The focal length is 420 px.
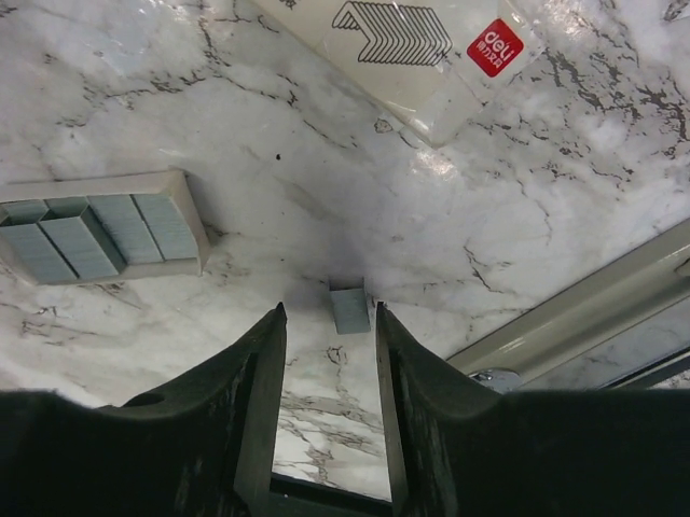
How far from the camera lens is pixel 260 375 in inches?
4.00

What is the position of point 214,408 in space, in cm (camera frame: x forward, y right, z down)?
(6.8, -2.2, 2.4)

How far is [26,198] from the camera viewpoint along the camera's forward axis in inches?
4.66

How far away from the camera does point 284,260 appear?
0.467 ft

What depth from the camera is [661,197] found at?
0.417 ft

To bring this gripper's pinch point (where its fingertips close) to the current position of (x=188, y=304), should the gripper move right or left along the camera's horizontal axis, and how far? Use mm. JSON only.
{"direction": "left", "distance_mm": 53}

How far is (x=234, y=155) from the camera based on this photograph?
4.58 inches

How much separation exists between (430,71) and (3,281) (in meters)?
0.159

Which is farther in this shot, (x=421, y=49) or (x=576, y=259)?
(x=576, y=259)

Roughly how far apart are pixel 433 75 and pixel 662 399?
7.4 cm

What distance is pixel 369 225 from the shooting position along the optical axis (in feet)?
0.436

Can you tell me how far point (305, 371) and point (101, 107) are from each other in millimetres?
126

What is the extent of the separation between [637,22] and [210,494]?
130mm

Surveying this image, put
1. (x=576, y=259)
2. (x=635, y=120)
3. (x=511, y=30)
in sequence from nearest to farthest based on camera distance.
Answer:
(x=511, y=30) → (x=635, y=120) → (x=576, y=259)

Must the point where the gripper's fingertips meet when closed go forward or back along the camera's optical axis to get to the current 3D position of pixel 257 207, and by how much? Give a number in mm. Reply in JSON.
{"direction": "back", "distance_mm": 21}

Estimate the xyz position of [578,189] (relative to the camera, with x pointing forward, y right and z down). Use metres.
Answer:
(0.125, 0.068, -0.021)

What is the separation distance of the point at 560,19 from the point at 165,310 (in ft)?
0.498

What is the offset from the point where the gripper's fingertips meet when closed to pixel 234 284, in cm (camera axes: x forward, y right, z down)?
(0.1, -3.4, -1.1)

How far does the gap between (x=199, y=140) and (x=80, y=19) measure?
35 mm

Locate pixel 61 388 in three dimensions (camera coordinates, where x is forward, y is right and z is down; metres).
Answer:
(0.195, -0.133, 0.060)

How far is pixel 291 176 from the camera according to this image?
121 millimetres

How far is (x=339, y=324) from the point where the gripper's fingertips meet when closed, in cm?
1.2

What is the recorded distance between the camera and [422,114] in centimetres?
9.3

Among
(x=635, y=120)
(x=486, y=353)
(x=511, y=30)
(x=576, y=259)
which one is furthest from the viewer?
(x=486, y=353)

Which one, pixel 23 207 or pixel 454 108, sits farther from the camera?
pixel 23 207

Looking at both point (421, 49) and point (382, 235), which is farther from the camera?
point (382, 235)

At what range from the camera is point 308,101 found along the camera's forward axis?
10.6cm
